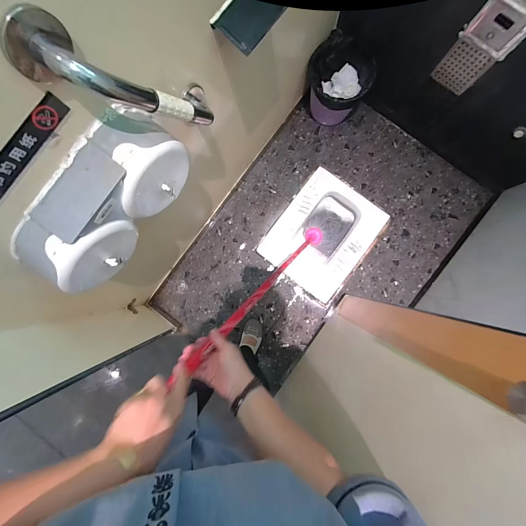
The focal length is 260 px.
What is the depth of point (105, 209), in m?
0.451
